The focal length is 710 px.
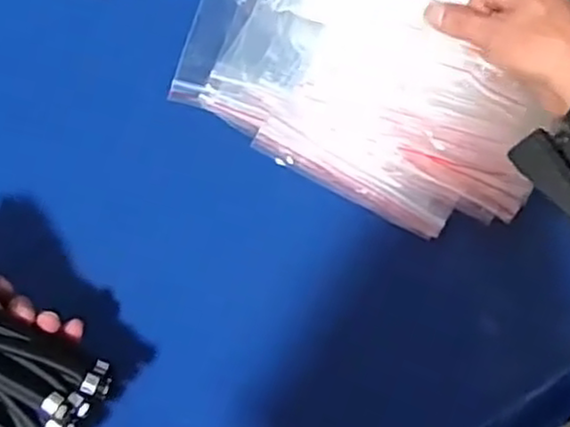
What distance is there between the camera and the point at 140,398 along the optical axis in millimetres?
505

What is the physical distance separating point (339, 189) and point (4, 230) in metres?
0.266

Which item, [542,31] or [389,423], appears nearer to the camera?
[542,31]

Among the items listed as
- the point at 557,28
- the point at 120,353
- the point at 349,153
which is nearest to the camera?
the point at 557,28

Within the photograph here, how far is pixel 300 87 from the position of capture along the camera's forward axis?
59.5 cm

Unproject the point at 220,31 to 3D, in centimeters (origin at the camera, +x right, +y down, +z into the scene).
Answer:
(-5.7, -16.0, 62.1)

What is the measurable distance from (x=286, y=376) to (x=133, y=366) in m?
0.113

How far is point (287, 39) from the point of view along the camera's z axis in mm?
620

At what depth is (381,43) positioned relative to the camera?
619 millimetres

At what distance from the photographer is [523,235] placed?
55.7 centimetres

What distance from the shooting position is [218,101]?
591 millimetres

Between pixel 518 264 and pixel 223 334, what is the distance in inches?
8.91

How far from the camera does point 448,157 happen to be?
1.810 feet

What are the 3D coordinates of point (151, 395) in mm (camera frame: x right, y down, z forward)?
(-97, 133, 507)

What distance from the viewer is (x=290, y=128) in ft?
1.892

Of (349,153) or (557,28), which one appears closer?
(557,28)

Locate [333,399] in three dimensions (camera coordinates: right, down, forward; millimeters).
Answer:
(34, 135, 518)

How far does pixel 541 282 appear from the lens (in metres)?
0.543

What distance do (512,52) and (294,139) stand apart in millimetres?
173

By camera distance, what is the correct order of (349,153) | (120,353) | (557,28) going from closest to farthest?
(557,28) → (120,353) → (349,153)

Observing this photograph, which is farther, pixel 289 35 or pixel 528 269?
pixel 289 35

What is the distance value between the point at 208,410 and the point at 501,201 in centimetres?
27.1

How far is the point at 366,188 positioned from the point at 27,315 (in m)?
0.271
